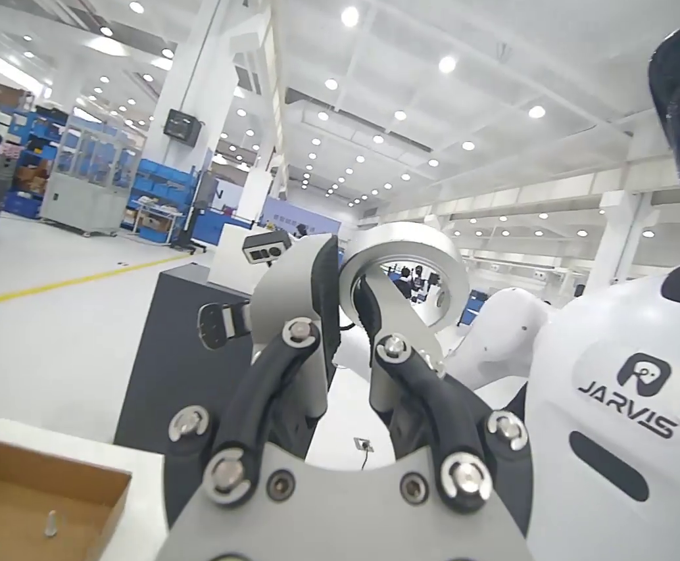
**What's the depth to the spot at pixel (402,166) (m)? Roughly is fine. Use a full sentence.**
The distance between the lens and the spot at pixel (402,166) is 8.17 m.

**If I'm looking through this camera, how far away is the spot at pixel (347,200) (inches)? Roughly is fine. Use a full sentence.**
In this image, the depth of the spot at pixel (347,200) is roughly 329 in.

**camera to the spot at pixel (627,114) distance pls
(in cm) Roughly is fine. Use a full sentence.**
In this image, the depth of the spot at pixel (627,114) is roughly 476 cm.

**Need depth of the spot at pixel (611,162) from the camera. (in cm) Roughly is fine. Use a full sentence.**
The spot at pixel (611,162) lies at roughly 587 cm from the camera.

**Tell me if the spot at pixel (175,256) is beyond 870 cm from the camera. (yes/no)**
no

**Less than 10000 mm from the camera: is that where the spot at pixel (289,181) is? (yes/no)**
yes

